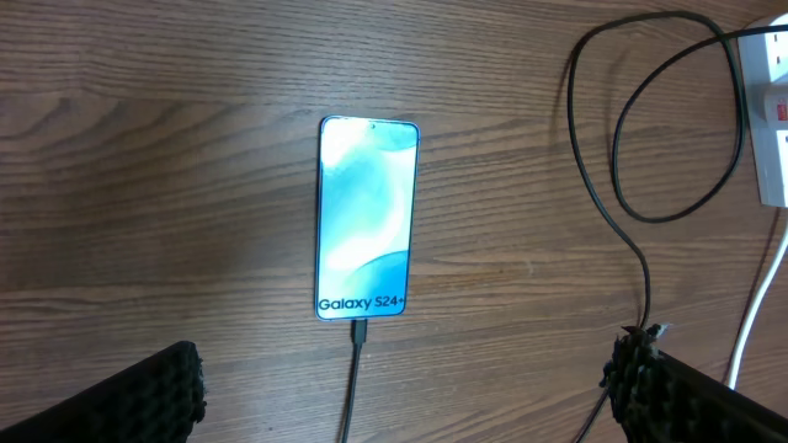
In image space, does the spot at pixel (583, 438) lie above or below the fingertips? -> In the picture, the spot at pixel (583, 438) is below the fingertips.
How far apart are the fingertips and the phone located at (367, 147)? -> The phone is 22.4cm away.
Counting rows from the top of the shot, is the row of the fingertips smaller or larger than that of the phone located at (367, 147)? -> The row number is larger for the fingertips.
